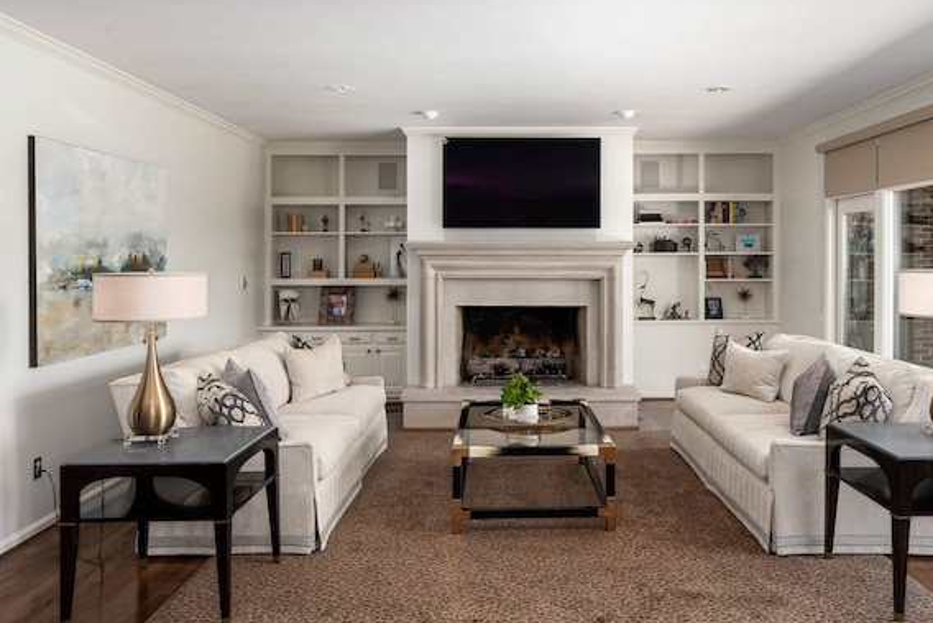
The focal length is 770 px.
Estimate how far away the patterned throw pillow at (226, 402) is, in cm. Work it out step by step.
Edge pixels: (198, 416), (261, 417)
Physical size ≈ 29.1 cm
Size in pixels = √((261 − 198)² + (417 − 416)²) = 63 px
Distance from the camera = focal length × physical size / size in pixels = 770 × 29.1 / 63 = 355.7 cm
